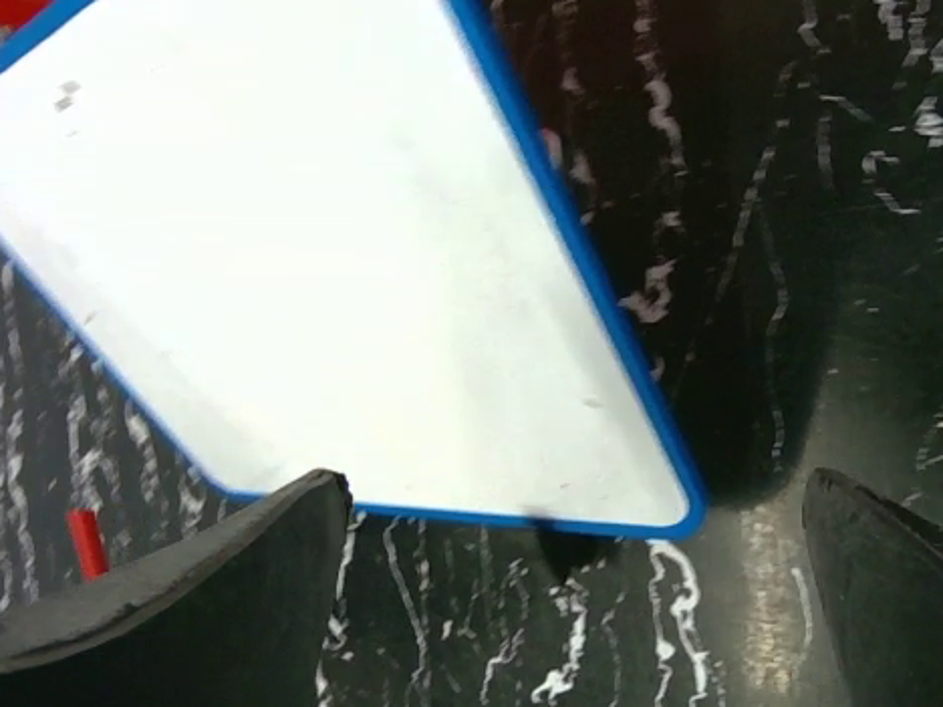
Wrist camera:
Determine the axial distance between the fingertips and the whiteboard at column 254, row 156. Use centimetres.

11.3 centimetres

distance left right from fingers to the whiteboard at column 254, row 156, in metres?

0.092 metres left

